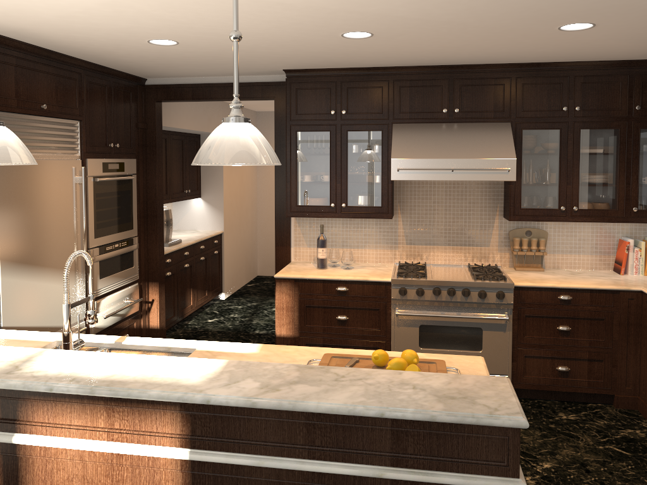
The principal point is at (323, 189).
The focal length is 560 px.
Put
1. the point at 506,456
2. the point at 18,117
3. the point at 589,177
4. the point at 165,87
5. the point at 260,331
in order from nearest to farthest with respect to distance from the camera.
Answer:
the point at 506,456
the point at 18,117
the point at 589,177
the point at 165,87
the point at 260,331

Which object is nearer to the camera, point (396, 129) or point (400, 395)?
point (400, 395)

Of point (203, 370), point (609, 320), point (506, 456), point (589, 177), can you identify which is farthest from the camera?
point (589, 177)

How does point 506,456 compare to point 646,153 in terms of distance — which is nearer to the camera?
point 506,456

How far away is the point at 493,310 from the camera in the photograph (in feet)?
13.8

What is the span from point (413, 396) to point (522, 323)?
279 cm

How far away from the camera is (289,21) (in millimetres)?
3084

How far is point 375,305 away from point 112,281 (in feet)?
7.21

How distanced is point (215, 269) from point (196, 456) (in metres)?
5.44

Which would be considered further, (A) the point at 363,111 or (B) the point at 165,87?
(B) the point at 165,87

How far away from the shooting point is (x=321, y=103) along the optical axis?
4687 millimetres

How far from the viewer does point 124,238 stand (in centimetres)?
488

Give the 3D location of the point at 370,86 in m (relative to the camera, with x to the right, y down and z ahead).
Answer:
(0.39, -0.86, 4.60)

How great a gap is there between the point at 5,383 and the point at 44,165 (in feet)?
7.59

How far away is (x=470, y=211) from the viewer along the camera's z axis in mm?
4812

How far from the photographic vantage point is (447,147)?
4.32m

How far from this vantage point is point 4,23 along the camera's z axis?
3126 mm

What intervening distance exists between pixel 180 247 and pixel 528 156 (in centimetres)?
362

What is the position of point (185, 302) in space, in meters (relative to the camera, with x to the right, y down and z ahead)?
(-1.53, 1.24, 6.17)

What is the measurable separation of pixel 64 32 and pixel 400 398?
9.50 ft

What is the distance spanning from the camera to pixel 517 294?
420 cm

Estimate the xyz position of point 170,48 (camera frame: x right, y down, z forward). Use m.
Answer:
(-1.05, -0.97, 3.83)

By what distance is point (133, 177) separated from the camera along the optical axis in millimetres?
4965
